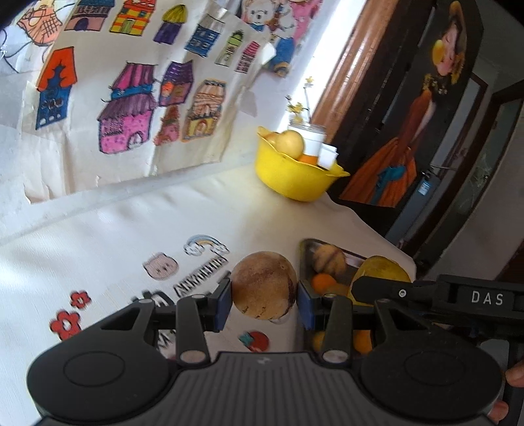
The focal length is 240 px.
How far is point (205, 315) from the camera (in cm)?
9.8
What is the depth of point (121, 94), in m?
0.20
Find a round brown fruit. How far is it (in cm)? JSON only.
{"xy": [264, 284], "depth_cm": 13.6}
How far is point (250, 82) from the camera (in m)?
0.39
